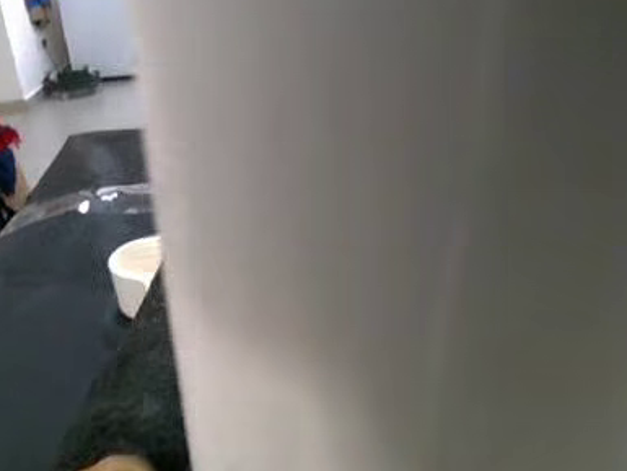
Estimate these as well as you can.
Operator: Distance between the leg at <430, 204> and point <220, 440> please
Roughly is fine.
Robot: About 3 cm.
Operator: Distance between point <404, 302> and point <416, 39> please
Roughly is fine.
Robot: About 2 cm.
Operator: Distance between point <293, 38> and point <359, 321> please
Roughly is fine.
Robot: About 2 cm.
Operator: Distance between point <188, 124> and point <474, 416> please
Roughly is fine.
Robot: About 3 cm.
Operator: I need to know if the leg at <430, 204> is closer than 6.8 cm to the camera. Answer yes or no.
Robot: Yes.
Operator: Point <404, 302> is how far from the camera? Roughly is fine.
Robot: About 5 cm.
